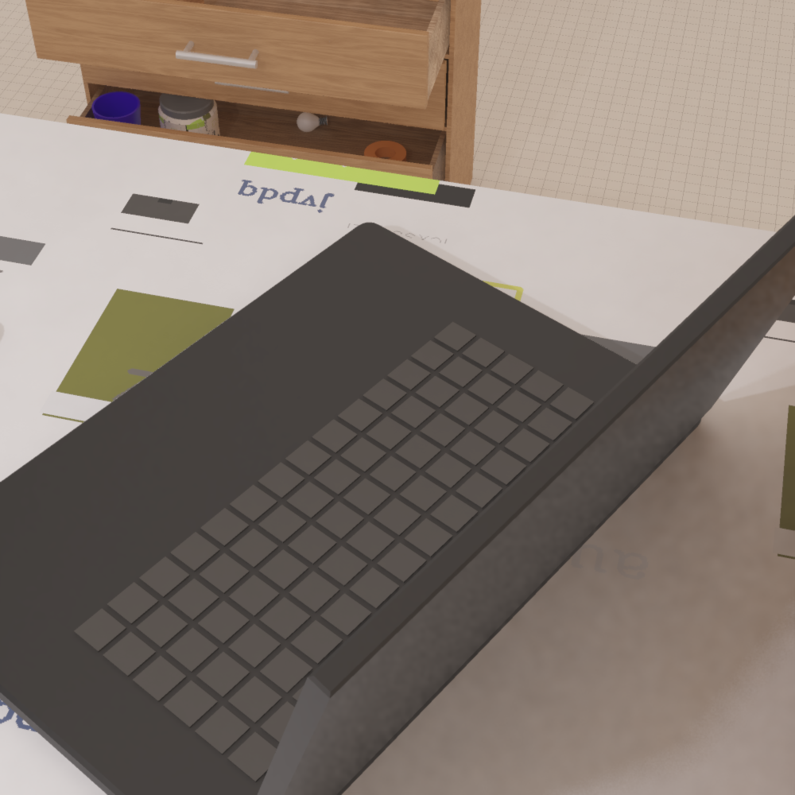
What distance is the laptop seen at <327, 511> from the camera at? Reply in plain English. Answer: It's about 65.4 cm away.
What distance is the spot at pixel <210, 444> from the camera at? Reply in plain English. Answer: It's about 68.5 cm away.
What distance is the spot at pixel <62, 738> from the camera at? Reply in plain English. Answer: It's about 57.1 cm away.
What distance is the spot at pixel <444, 312> from the camera at? Reply in plain English. Answer: It's about 75.4 cm away.
What distance is the spot at pixel <263, 63> from the camera at? Reply in plain English. Answer: It's about 186.0 cm away.
What distance is the spot at pixel <188, 758> from the camera at? Reply in plain English. Answer: It's about 56.4 cm away.
